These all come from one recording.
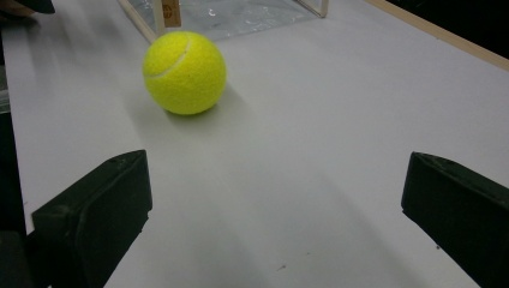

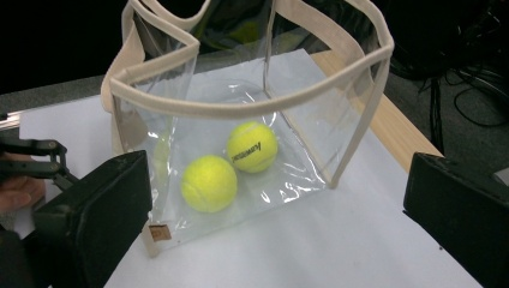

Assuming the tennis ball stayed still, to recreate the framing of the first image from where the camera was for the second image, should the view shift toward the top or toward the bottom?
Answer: Toward the bottom
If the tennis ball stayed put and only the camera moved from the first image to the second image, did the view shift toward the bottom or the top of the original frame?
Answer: The top
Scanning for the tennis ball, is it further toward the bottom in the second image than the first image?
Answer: Yes
